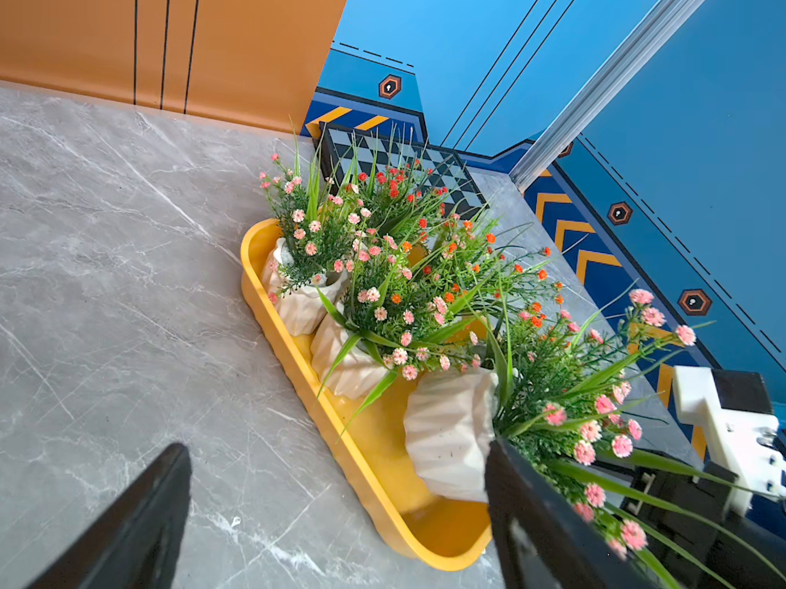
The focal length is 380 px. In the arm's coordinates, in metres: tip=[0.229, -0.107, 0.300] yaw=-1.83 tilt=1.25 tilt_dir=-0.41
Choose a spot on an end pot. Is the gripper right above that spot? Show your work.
End pot: pixel (447, 428)
Spot straight below the gripper: (189, 569)
Error right in the image ~ 0.165 m
Error up in the image ~ 0.080 m
Image right, in the arm's axes = (cos(yaw), sin(yaw)) = (cos(-1.83), sin(-1.83)) = (-0.256, -0.967)
Image up, in the arm's axes = (-sin(yaw), cos(yaw)) = (0.967, -0.256)
Move = error right * image right + error up * image up = 0.165 * (-0.256, -0.967) + 0.080 * (0.967, -0.256) = (0.035, -0.180) m
Goal = tip + move = (0.229, -0.107) + (0.035, -0.180) = (0.264, -0.287) m
Distance to move = sqrt(0.035**2 + (-0.180)**2) = 0.183 m
Lined up (within 0.02 m)? 0.183 >= 0.02, so no
